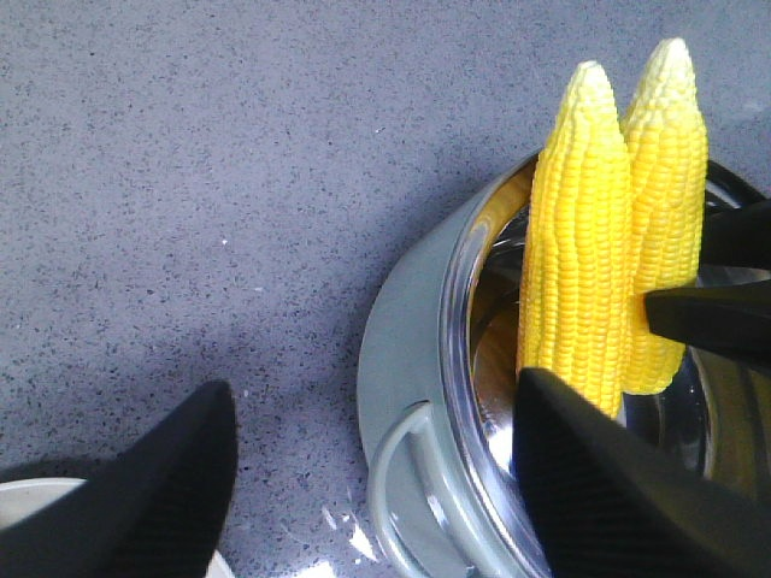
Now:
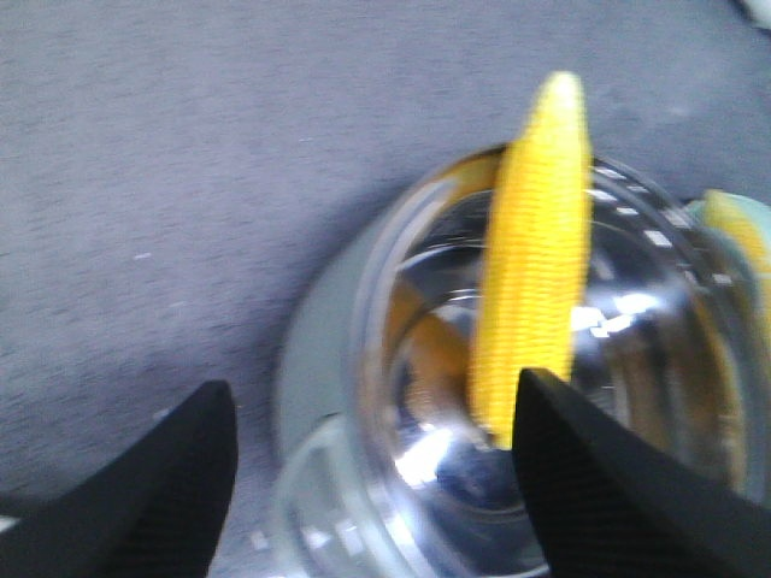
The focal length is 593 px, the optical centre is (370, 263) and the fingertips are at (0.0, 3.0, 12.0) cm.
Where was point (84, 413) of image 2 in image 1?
[174, 389]
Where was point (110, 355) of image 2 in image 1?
[197, 335]
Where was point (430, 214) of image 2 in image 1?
[508, 208]
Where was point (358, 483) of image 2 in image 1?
[450, 467]
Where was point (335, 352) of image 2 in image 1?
[422, 339]
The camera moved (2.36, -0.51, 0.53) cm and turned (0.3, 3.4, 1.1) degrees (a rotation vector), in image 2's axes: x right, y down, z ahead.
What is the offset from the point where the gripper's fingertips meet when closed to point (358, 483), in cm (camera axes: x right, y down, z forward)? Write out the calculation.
In image 1: (450, 467)
Lens distortion: small
With the camera's turn undone = (450, 467) rotated by (-0.3, -3.4, -1.1) degrees = (418, 468)
Shift in x = 418 − 358 = 60 px
Pixels from centre = 418 − 370 = 48 px
Depth = (focal length × move right − pixels from centre × move ahead) / shift = (593 × 2.36 − 48 × 0.53) / 60 = (1399.48 − 25.44) / 60 = 1374.04 / 60 = 22.9 cm
Right of the camera = (x − centre x) × depth / focal length = (358 − 370) × 22.9 / 593 = -0.5 cm
Down from the camera = (y − centre y) × depth / focal length = (483 − 263) × 22.9 / 593 = 8.5 cm
Offset = (right, down, depth) − fingertips = (-0.5, 8.5, 22.9) − (0.0, 3.0, 12.0) = (-0.5, 5.5, 10.9) cm
Between the fingers? no
